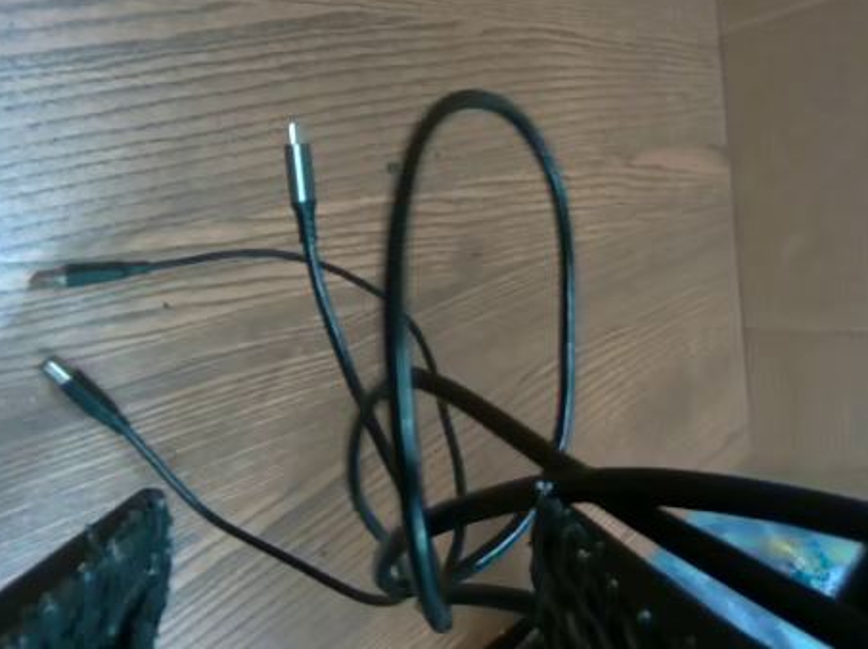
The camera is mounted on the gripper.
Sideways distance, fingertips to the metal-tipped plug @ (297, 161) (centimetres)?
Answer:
left by 3.9
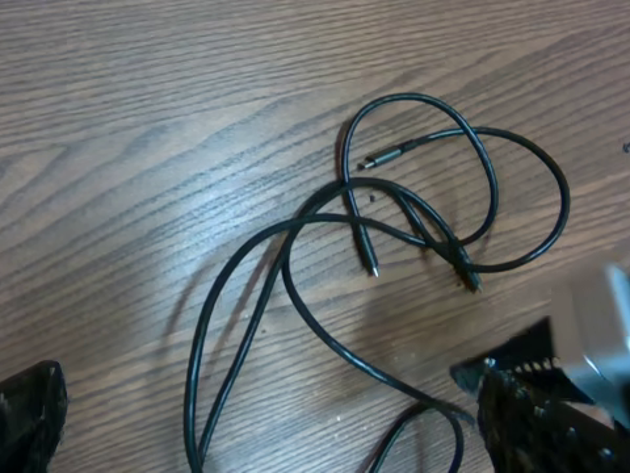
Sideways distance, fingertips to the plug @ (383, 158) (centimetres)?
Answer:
right by 7.1
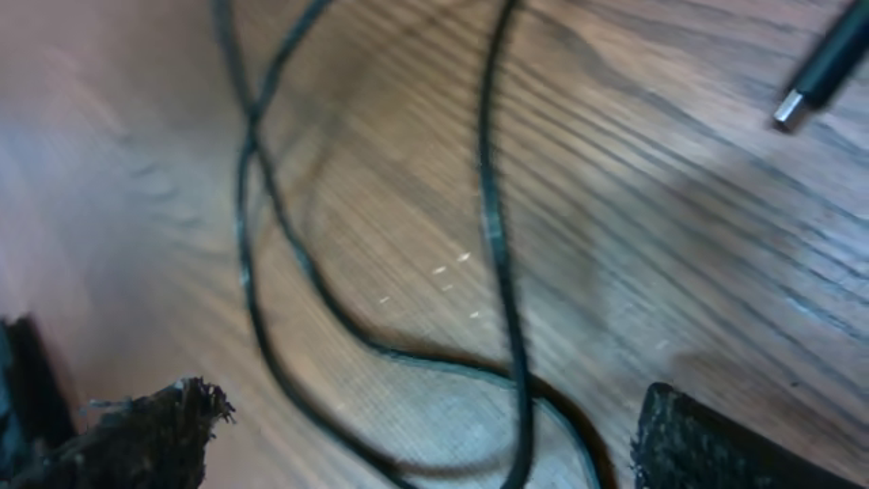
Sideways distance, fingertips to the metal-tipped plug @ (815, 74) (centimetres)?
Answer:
right by 8.9
